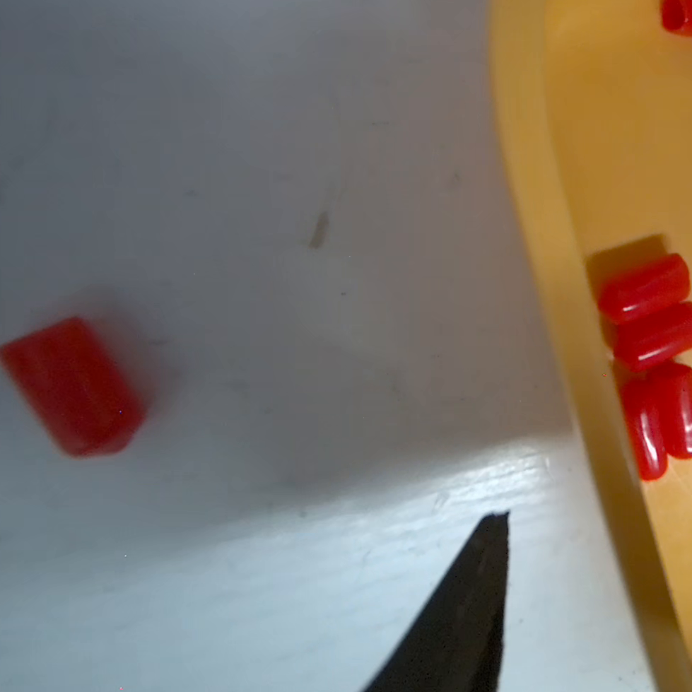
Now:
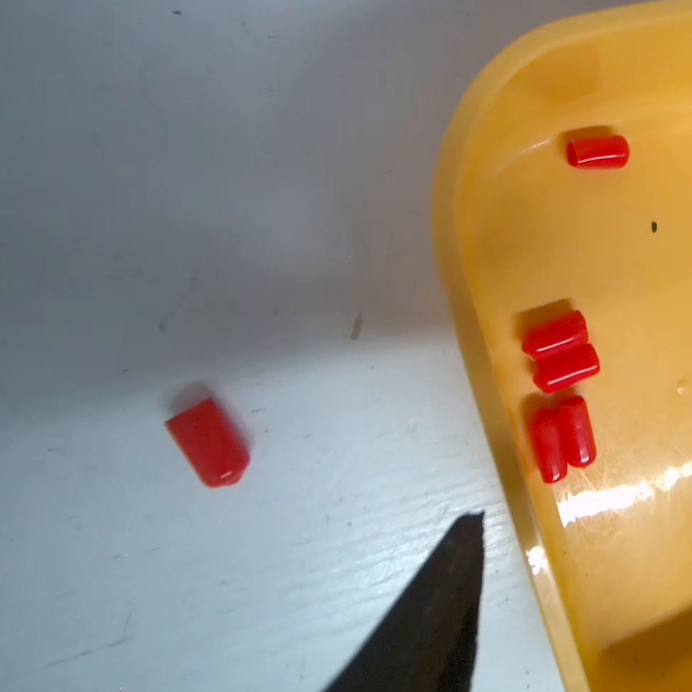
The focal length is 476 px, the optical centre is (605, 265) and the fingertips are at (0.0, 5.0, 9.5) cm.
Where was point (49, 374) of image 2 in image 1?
out of view
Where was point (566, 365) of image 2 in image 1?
[659, 333]
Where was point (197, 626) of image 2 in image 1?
[66, 649]
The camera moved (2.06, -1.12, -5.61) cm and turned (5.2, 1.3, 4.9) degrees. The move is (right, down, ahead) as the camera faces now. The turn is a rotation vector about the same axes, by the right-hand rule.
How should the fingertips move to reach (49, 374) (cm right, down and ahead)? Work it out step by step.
Match in image 1: out of view, so can't triangulate
Estimated depth ~ 12.9 cm
Right of the camera ~ -15.2 cm
Down from the camera ~ 2.8 cm
From the fingertips = (right, down, depth) - fingertips = (-15.2, 2.8, 12.9) - (0.0, 5.0, 9.5) = (-15.2, -2.2, 3.4) cm
Between the fingers? no
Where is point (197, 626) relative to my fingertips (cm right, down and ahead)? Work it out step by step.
Match in image 1: (66, 649)
Lens distortion: small
Corrected for the turn = (66, 649) rotated by (-5.2, -1.3, -4.9) degrees = (31, 791)
Disparity in x = 31 - 197 = -166 px
Pixels from centre = 31 - 605 = -574 px
Depth = (focal length * move right - pixels from centre * move ahead) / disparity = (476 * 2.06 - (-574) * (-5.61)) / (-166) = (980.56 - 3220.14) / (-166) = -2239.58 / (-166) = 13.5 cm
Right of the camera ~ -11.6 cm
Down from the camera ~ 9.7 cm
From the fingertips = (right, down, depth) - fingertips = (-11.6, 9.7, 13.5) - (0.0, 5.0, 9.5) = (-11.6, 4.7, 4.0) cm
Between the fingers? no
